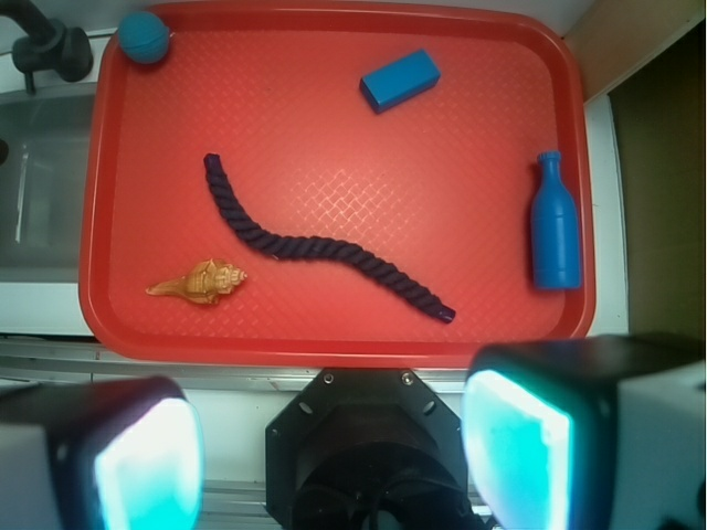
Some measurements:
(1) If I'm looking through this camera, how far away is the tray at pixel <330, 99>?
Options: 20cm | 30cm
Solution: 30cm
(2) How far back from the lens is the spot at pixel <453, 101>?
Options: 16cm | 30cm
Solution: 30cm
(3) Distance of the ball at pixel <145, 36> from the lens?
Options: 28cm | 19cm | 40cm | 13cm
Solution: 28cm
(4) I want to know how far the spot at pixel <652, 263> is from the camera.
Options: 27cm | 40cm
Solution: 27cm
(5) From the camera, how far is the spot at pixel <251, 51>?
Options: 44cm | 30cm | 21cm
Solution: 30cm
